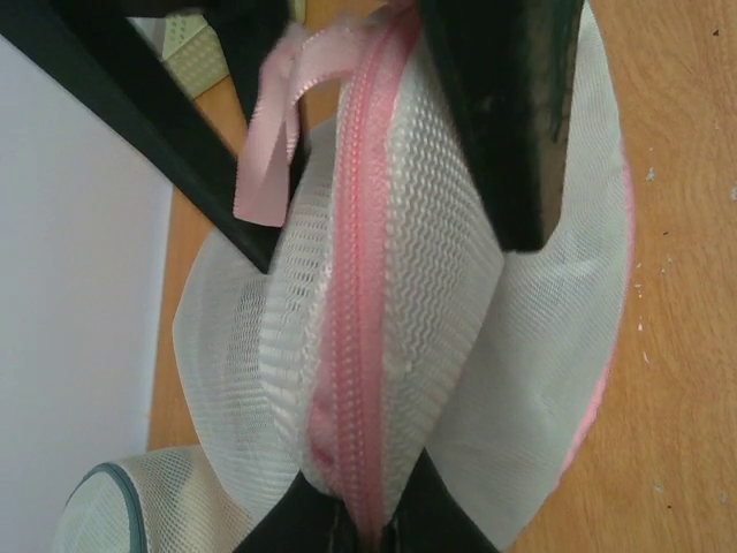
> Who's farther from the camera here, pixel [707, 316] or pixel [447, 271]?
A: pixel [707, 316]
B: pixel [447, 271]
A
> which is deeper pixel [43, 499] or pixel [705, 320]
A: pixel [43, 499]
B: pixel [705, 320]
A
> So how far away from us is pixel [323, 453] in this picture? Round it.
3 inches
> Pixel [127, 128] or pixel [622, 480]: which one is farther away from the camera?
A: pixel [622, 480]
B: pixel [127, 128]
A
